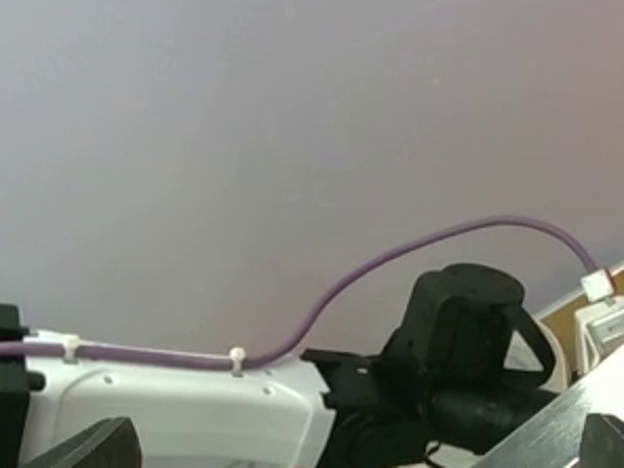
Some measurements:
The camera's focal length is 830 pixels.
What is the distance between the camera and point column 372, row 127?
0.697 m
how far apart point column 266, row 418 and point column 494, row 325
0.160 m
Which is closest to the camera between point column 266, row 418 and point column 256, row 273?
point column 266, row 418
If you stretched a string from point column 22, row 114 straight to point column 536, row 201, how long would it be?
0.441 m
Would you say point column 127, row 146 sits under 0.3 m away from the camera?
no
How far is it from point column 256, row 273 over to point column 127, row 146?
0.162 m
Tell me how far into the scene point column 22, row 114 sits, measured from the camera.
0.652 m
